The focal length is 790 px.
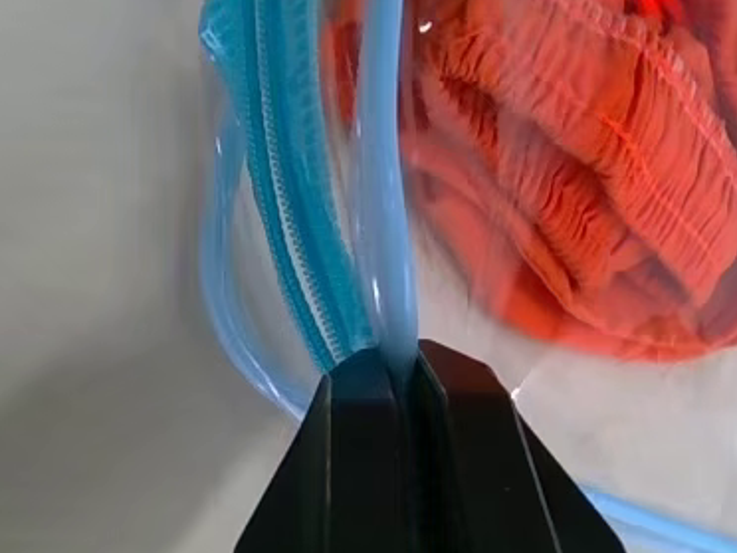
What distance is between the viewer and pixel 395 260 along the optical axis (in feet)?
0.301

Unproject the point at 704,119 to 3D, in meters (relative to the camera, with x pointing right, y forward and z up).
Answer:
(0.059, 0.140, 0.027)

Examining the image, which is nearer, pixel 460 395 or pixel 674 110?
pixel 460 395

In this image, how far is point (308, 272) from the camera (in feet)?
0.315

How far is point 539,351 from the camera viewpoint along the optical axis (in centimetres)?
17.0

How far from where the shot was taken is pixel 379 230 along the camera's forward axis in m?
0.093

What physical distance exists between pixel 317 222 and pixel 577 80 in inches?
2.29

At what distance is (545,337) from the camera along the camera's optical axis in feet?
0.535

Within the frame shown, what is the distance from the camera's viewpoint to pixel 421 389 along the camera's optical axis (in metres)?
0.082

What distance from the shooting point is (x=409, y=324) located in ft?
0.292

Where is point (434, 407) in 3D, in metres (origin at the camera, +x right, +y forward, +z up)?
(0.006, 0.076, -0.013)

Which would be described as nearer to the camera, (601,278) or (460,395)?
(460,395)

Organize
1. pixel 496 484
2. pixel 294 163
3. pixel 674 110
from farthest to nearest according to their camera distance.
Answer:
pixel 674 110
pixel 294 163
pixel 496 484

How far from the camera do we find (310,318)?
0.326 ft

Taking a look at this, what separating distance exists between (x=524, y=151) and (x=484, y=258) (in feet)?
0.076

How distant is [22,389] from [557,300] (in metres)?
0.097

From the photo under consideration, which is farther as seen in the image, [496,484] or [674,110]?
[674,110]

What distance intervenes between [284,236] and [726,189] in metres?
0.092

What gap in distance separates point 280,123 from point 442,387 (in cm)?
3.9

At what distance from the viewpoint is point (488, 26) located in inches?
4.92

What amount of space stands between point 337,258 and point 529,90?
53 millimetres

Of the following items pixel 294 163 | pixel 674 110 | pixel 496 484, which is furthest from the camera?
pixel 674 110

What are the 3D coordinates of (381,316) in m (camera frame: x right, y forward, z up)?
(0.001, 0.090, -0.005)
